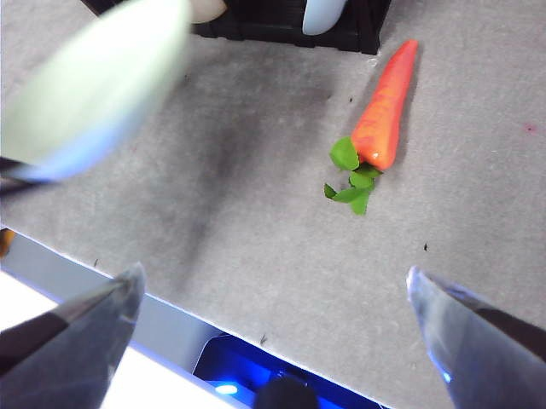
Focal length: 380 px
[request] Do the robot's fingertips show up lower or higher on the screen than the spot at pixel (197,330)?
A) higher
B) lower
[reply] A)
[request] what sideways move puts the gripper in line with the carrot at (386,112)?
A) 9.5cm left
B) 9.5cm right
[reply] B)
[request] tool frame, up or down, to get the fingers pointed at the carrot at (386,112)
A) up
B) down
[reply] A)
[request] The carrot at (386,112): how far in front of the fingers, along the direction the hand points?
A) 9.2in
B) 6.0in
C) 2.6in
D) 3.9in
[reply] A)
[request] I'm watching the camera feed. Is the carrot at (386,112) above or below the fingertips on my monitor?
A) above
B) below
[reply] A)
